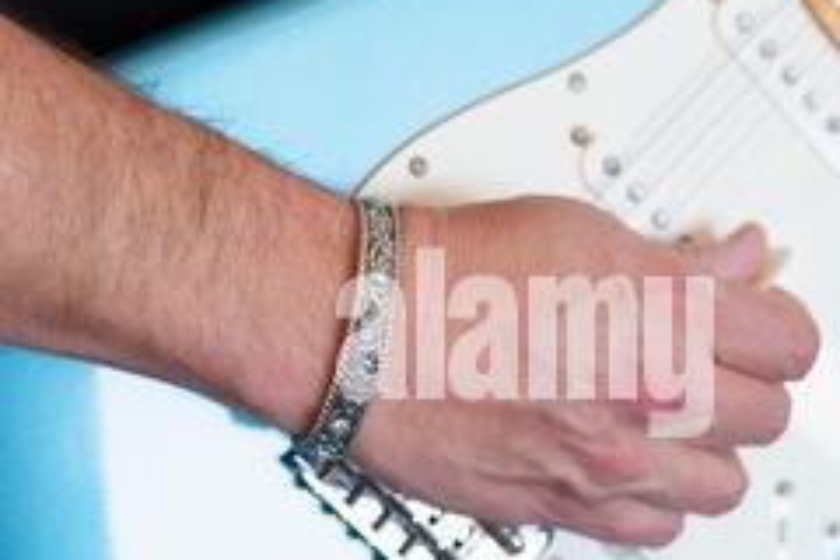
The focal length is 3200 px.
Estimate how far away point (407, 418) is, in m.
0.897
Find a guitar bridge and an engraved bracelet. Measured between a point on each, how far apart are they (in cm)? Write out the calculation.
Guitar bridge: at (435, 551), depth ~ 95.3 cm
Engraved bracelet: at (358, 341), depth ~ 88.3 cm
Gap across the image ~ 6.5 cm
Depth gap = 95.3 - 88.3 = 7.0 cm
Straight-line distance = sqrt(gap across the image**2 + depth gap**2) = sqrt(6.5**2 + 7.0**2) = 9.6 cm
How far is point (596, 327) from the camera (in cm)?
89.4
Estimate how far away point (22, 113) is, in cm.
83.8
